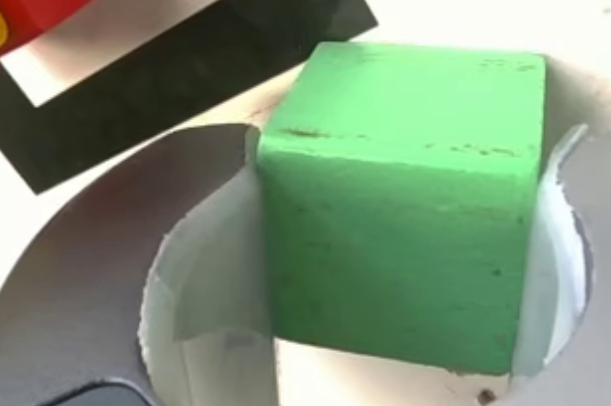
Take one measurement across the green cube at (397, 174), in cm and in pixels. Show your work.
Physical size ≈ 5.4 cm
Opposite edges: (371, 354), (417, 47)
Size in pixels = √((417 − 371)² + (354 − 47)²) = 310 px
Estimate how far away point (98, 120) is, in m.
0.173
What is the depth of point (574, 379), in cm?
6.6
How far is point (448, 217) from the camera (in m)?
0.108
